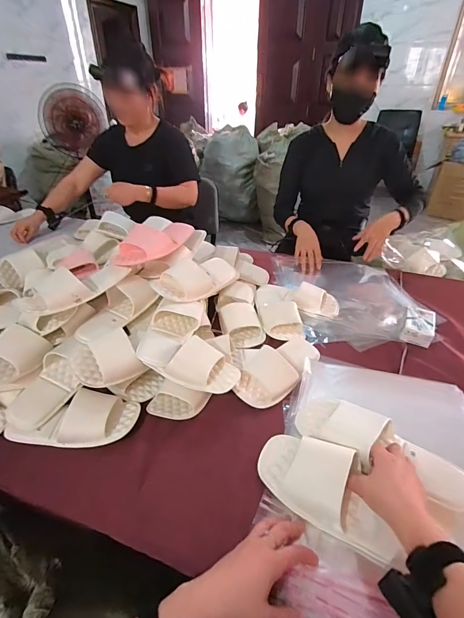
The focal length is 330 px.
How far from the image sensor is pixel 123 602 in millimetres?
630

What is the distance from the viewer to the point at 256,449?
572 millimetres

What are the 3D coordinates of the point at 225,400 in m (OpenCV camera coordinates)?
(-0.012, 0.179, 0.642)

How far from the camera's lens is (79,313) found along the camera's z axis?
28.05 inches

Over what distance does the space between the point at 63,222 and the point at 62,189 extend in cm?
15.0

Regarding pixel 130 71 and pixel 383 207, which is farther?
pixel 383 207

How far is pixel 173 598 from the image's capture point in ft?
1.15

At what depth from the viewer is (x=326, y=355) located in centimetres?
76.0

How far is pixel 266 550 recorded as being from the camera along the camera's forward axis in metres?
0.39

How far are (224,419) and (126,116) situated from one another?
1281 millimetres

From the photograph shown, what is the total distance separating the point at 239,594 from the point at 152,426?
0.31 m

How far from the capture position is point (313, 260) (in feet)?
3.74

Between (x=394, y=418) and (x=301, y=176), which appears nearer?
(x=394, y=418)

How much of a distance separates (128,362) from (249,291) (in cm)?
42.5

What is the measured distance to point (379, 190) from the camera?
57.56 inches

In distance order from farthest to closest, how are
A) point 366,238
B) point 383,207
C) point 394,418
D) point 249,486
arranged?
point 383,207
point 366,238
point 394,418
point 249,486

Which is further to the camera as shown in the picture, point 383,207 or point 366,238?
point 383,207

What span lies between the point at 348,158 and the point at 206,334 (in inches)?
36.45

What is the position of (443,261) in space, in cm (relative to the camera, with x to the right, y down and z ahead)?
(82.4, -18.5, 127.6)

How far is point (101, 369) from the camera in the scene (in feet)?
2.00

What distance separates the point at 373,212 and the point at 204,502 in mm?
1362

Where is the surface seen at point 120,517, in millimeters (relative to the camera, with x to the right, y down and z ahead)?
(-168, 314, 491)

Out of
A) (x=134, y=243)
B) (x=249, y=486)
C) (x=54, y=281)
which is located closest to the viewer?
(x=249, y=486)
